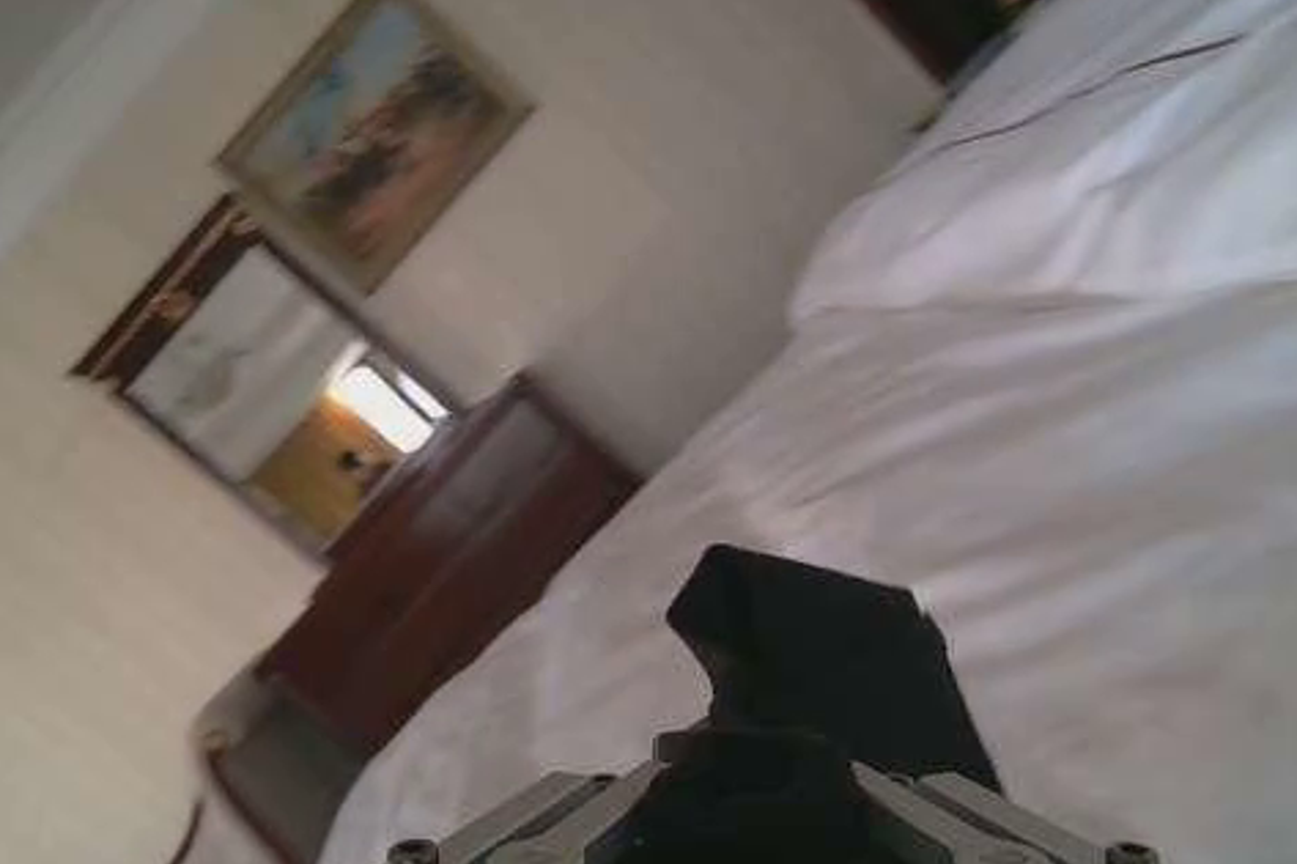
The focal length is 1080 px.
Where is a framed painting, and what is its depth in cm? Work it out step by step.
Position in the image: (374, 133)
Opposite edges: (284, 235), (456, 39)
Apparent span = sqrt((456 - 284)**2 + (235 - 39)**2) = 261 px
Real span ~ 81.5 cm
Distance = focal length * real span / apparent span = 1080 * 81.5 / 261 = 337.2 cm
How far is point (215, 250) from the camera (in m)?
3.311
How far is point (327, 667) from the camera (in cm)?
311.6
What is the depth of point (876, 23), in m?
3.433
